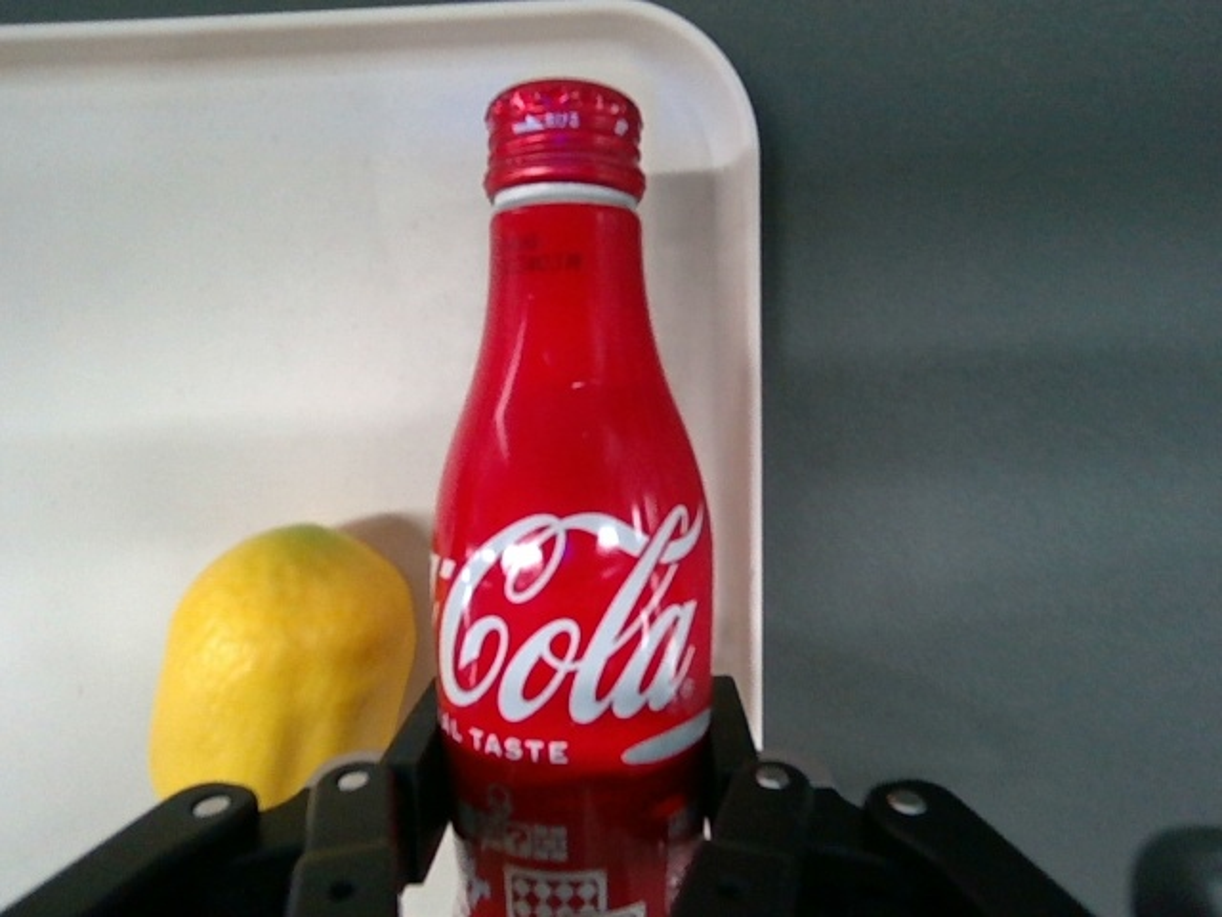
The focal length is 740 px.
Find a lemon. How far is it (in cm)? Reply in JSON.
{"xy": [291, 648], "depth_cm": 15.0}
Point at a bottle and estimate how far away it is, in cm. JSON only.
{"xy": [569, 535], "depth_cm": 11.0}
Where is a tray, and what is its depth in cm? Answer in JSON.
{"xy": [243, 228], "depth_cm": 18.5}
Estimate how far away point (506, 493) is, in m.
0.113
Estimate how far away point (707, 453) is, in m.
0.190
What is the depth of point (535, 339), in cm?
11.5
